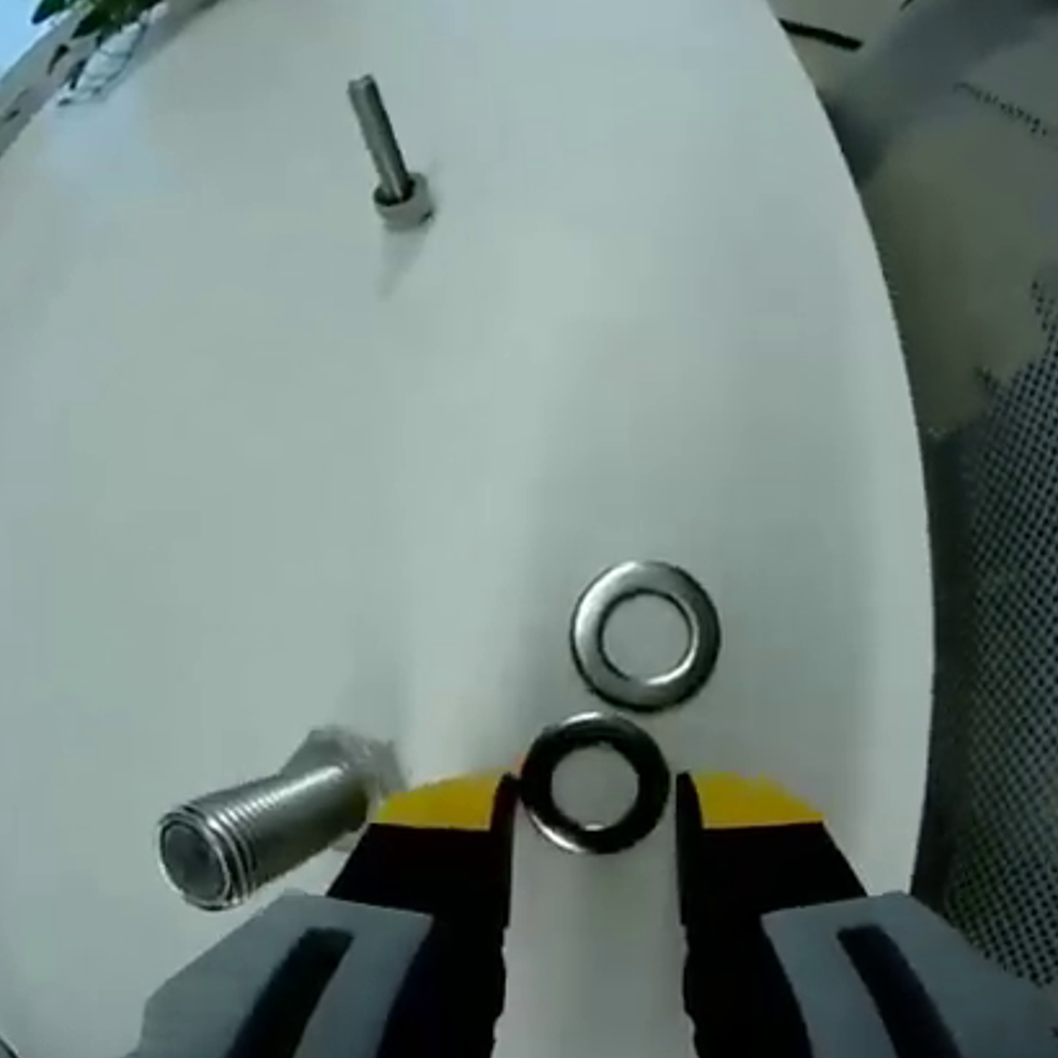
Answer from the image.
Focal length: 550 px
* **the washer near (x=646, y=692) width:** 3.6 cm
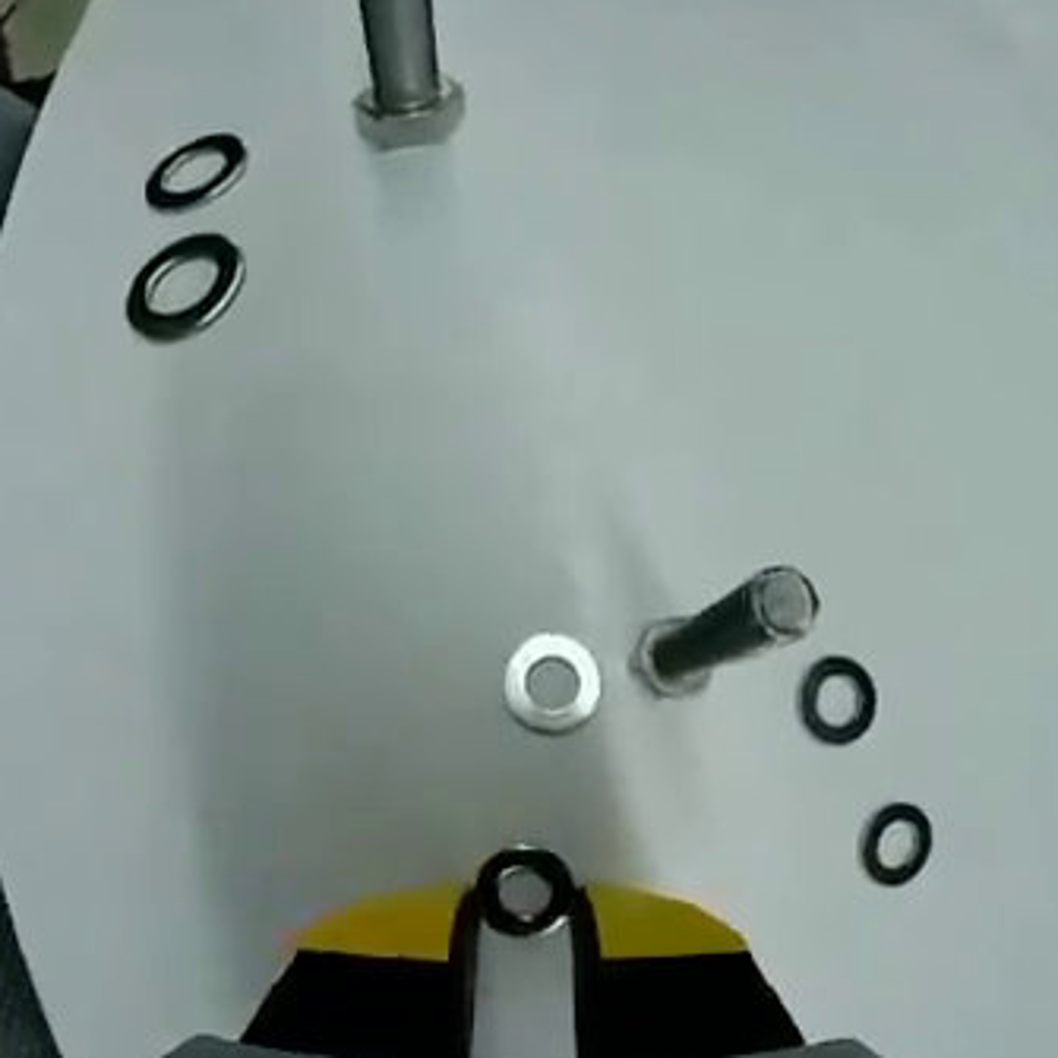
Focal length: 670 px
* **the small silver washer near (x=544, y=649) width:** 1.9 cm
